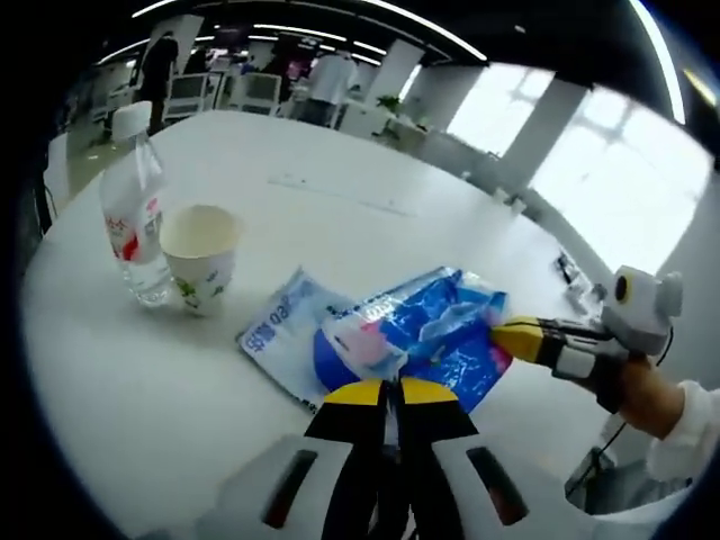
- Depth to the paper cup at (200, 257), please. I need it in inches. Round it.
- 5 in from the camera.
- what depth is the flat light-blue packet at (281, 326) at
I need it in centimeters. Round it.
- About 20 cm from the camera.
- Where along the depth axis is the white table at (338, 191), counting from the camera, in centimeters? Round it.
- About 44 cm.
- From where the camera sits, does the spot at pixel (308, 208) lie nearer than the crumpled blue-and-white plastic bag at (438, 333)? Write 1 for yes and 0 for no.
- 0
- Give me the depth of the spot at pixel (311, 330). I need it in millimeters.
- It's about 211 mm away.
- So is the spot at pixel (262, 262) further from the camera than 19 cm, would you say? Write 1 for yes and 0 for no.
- 1
